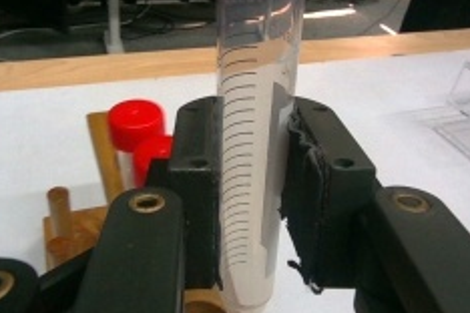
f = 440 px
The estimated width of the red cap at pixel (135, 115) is 2.0 centimetres.
